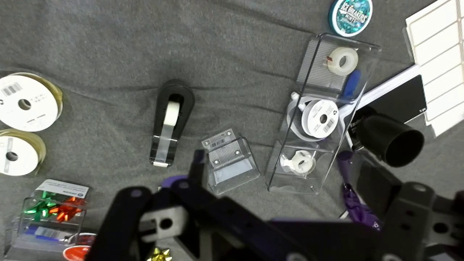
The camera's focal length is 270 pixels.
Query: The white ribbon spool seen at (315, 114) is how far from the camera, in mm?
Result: 560 mm
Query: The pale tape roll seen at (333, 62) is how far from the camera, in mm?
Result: 535 mm
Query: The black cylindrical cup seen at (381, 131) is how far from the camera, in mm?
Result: 528 mm
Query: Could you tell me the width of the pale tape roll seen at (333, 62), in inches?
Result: 2.4 in
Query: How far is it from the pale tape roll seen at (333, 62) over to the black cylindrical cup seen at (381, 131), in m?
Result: 0.166 m
